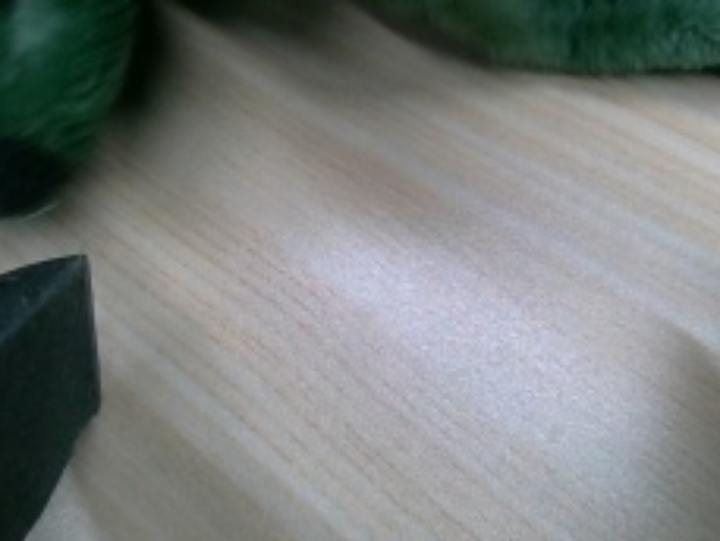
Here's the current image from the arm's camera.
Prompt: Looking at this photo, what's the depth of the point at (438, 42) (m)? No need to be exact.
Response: 0.13 meters

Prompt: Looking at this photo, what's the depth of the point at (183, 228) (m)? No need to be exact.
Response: 0.11 meters

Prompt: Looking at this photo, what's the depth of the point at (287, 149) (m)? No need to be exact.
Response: 0.12 meters

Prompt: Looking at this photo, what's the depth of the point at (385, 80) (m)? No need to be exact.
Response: 0.12 meters

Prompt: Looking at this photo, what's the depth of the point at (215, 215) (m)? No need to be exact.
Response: 0.11 meters

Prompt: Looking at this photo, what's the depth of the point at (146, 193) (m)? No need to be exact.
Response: 0.11 meters

